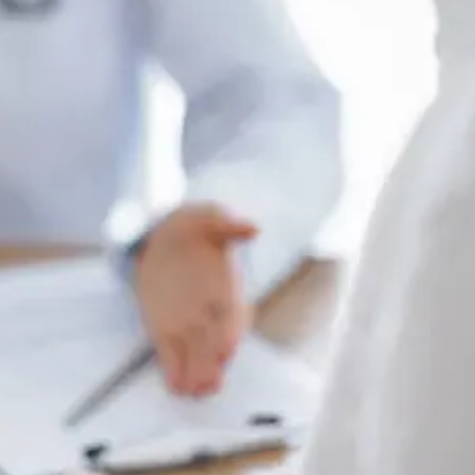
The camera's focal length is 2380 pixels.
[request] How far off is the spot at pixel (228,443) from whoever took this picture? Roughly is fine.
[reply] Approximately 181 centimetres.
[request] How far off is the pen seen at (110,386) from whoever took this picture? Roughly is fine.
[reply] Approximately 189 centimetres.
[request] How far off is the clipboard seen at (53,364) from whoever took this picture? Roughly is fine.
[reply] Approximately 192 centimetres.
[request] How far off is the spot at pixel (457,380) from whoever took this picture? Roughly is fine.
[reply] Approximately 128 centimetres.
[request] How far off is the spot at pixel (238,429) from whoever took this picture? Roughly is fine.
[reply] Approximately 183 centimetres.
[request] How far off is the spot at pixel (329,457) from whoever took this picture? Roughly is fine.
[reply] Approximately 145 centimetres.
